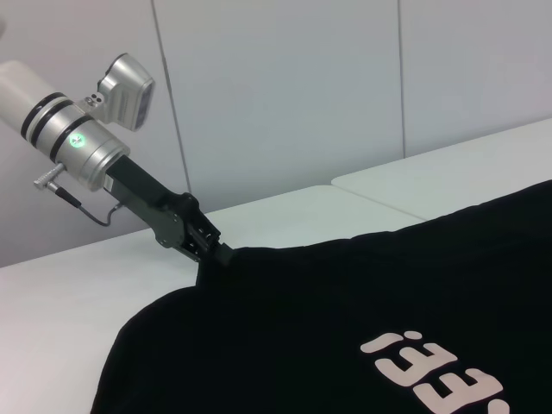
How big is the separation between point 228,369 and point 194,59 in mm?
515

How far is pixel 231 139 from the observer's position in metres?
0.826

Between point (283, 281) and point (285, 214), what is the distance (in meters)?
0.219

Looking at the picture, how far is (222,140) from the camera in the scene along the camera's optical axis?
0.821 m

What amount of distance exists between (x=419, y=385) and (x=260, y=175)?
21.61 inches

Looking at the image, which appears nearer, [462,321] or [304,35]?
[462,321]

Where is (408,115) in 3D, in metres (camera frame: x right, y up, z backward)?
(0.227, 0.166, -0.937)

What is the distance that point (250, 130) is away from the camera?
835mm

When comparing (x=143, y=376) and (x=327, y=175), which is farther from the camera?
(x=327, y=175)

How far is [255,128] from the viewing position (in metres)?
0.837

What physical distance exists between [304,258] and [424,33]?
53.2 centimetres

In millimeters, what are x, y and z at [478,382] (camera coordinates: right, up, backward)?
(131, -116, -351)

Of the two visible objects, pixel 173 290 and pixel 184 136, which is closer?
pixel 173 290

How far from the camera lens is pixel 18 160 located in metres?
0.721

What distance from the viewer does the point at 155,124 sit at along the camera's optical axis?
0.778 meters

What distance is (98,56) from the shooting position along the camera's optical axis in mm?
727

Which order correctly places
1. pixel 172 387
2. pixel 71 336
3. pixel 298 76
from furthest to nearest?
pixel 298 76, pixel 71 336, pixel 172 387

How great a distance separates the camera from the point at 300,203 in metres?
0.767

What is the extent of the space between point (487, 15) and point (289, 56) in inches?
15.25

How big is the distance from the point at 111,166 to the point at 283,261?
202mm

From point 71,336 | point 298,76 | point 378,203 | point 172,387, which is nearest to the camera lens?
point 172,387

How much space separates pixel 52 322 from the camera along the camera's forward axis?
519 mm

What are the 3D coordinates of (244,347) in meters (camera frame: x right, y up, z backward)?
(-0.030, -0.113, -0.424)
